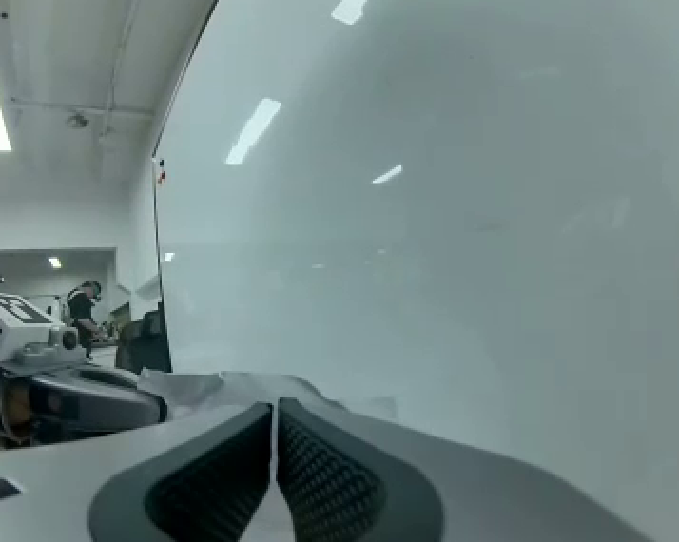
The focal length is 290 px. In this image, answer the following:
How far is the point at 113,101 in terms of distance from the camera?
1.828 metres

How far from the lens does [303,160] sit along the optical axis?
0.285 metres

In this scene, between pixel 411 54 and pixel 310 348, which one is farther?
pixel 310 348

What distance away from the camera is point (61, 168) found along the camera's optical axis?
233.1cm

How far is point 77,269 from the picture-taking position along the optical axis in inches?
130.74

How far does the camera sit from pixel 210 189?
480mm

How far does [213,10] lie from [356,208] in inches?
23.23

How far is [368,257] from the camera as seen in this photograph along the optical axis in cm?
23.9

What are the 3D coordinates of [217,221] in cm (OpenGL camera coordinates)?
(-21.0, 8.7, -46.3)

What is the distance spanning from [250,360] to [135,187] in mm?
3535

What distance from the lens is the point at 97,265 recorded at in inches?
138.69

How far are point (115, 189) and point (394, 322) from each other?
4.205 metres

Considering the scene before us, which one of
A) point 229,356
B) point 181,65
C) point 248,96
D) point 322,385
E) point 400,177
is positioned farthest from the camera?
point 181,65

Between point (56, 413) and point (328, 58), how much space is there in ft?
1.256

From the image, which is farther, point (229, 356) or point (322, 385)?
point (229, 356)

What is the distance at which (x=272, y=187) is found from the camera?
330mm

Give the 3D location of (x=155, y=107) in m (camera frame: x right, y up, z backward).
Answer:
(-1.665, 1.560, -2.098)

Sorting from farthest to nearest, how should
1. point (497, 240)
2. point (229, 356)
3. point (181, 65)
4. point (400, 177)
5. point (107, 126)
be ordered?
1. point (107, 126)
2. point (181, 65)
3. point (229, 356)
4. point (400, 177)
5. point (497, 240)

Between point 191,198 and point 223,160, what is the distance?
0.196 m

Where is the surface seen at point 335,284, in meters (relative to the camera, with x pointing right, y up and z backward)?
(-0.003, -0.012, -0.268)

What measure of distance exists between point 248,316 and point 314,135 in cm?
26.7

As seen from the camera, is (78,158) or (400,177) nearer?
(400,177)

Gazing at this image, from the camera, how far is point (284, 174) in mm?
310
